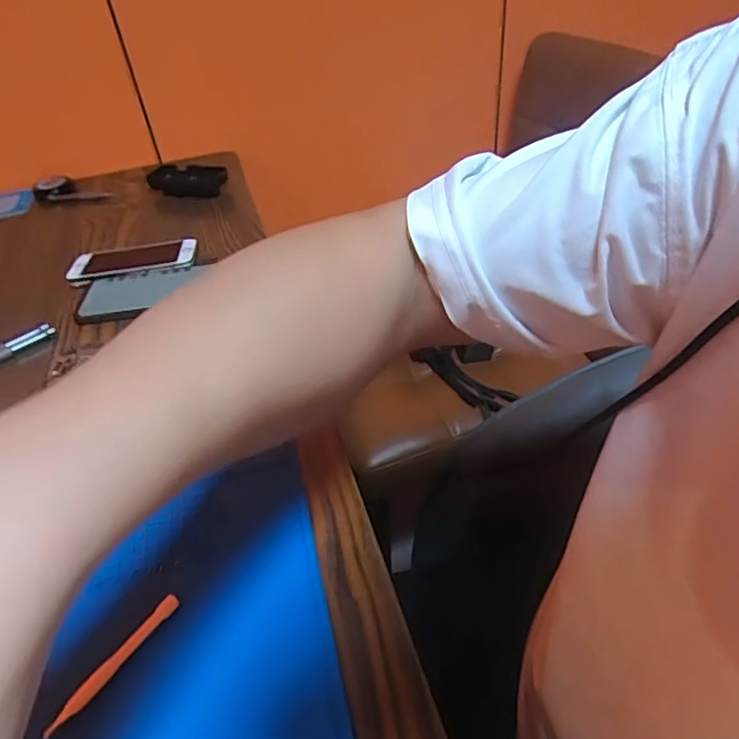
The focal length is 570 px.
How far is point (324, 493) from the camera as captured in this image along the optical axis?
1.264ft

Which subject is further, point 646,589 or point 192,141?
point 192,141

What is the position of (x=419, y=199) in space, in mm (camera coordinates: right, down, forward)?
(26, -89, 296)

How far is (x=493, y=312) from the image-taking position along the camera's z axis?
0.917 feet

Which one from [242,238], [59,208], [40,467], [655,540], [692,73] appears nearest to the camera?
[40,467]

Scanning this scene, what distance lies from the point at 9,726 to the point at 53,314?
1.708 ft

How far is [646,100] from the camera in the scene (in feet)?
0.818

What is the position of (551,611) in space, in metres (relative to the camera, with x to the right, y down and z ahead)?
(0.113, 0.150, 0.351)

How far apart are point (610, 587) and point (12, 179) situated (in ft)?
4.315

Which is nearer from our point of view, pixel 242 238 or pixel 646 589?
pixel 646 589

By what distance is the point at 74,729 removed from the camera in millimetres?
284

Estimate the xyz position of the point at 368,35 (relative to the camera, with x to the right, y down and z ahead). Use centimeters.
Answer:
(0.0, -14.3, 24.3)

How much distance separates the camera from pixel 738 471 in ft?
0.859

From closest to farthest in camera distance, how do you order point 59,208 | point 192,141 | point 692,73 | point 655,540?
1. point 692,73
2. point 655,540
3. point 59,208
4. point 192,141

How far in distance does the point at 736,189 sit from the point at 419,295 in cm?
14.1

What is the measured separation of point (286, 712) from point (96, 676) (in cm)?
10.4

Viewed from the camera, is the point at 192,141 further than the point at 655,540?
Yes

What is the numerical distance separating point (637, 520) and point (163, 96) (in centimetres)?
82.6

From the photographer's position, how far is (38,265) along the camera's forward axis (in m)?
0.688

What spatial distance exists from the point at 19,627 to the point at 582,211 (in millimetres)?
253

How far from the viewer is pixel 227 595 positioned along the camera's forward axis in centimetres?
33.3

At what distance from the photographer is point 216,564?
0.343 meters

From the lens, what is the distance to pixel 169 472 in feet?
0.611
